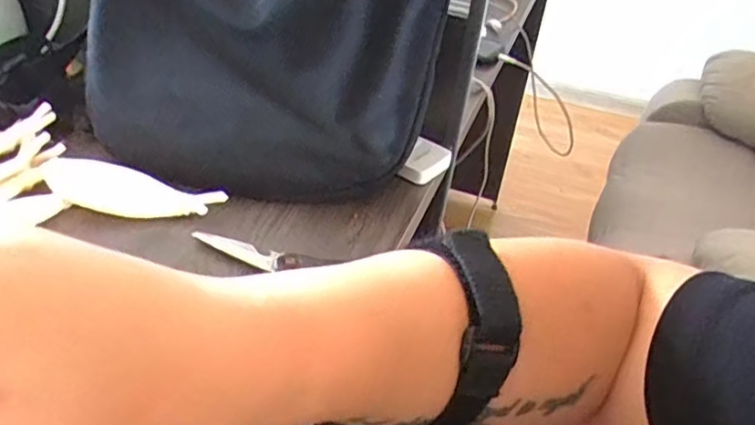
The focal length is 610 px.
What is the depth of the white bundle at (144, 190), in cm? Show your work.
Edge pixels: (43, 172), (206, 212)
Physical size ≈ 13.7 cm
Apparent size = √((206 − 43)² + (212 − 172)²) = 168 px
Depth = focal length × physical size / apparent size = 610 × 13.7 / 168 = 49.7 cm
